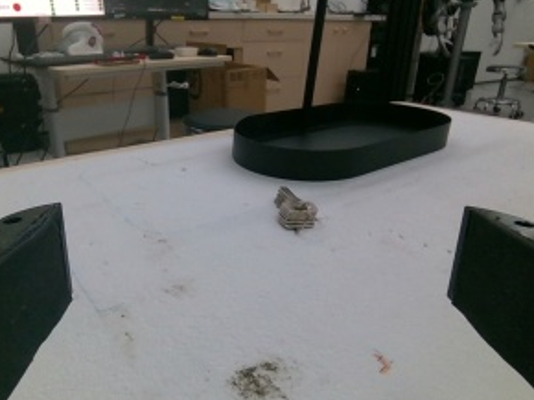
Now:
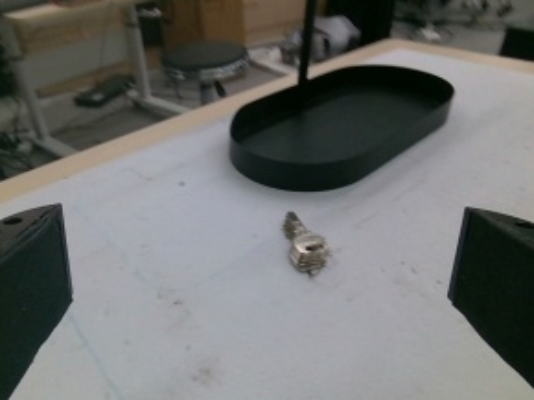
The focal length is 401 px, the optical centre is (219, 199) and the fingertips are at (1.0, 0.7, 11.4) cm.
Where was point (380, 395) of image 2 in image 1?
[354, 315]
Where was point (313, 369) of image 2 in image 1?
[288, 293]
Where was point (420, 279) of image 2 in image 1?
[407, 242]
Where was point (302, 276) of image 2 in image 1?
[288, 232]
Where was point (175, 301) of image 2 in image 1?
[159, 240]
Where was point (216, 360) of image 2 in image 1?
[191, 280]
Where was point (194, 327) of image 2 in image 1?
[174, 257]
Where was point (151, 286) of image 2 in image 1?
[139, 229]
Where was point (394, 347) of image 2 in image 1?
[374, 284]
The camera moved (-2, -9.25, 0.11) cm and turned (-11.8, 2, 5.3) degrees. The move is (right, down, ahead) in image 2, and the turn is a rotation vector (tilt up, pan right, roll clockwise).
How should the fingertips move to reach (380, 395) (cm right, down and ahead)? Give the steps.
Same point in image 1: (354, 315)
Lens distortion: small
With the camera's turn undone = (354, 315) rotated by (11.8, -2, -5.3) degrees = (340, 217)
Shift in y = 217 - 395 = -178 px
Pixels from centre = 217 - 199 = 18 px
Depth = (focal length * move down - pixels from centre * move ahead) / shift = (401 * (-9.25) - 18 * 0.11) / (-178) = (-3709.25 - 1.98) / (-178) = -3711.23 / (-178) = 20.8 cm
Right of the camera = (x - centre x) * depth / focal length = (380 - 219) * 20.8 / 401 = 8.4 cm
Down from the camera = (y - centre y) * depth / focal length = (395 - 199) * 20.8 / 401 = 10.2 cm
Offset = (right, down, depth) - fingertips = (8.4, 10.2, 20.8) - (1.0, 0.7, 11.4) = (7.4, 9.5, 9.4) cm
Is that point where the fingertips would close? no
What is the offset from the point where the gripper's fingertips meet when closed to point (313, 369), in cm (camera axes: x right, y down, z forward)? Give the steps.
Same point in image 1: (288, 293)
Lens distortion: small
With the camera's turn undone = (288, 293) rotated by (11.8, -2, -5.3) degrees = (276, 203)
Shift in y = 203 - 369 = -166 px
Pixels from centre = 203 - 199 = 4 px
Depth = (focal length * move down - pixels from centre * move ahead) / shift = (401 * (-9.25) - 4 * 0.11) / (-166) = (-3709.25 - 0.44) / (-166) = -3709.69 / (-166) = 22.3 cm
Right of the camera = (x - centre x) * depth / focal length = (313 - 219) * 22.3 / 401 = 5.2 cm
Down from the camera = (y - centre y) * depth / focal length = (369 - 199) * 22.3 / 401 = 9.5 cm
Offset = (right, down, depth) - fingertips = (5.2, 9.5, 22.3) - (1.0, 0.7, 11.4) = (4.2, 8.8, 10.9) cm
Is that point where the fingertips would close? no
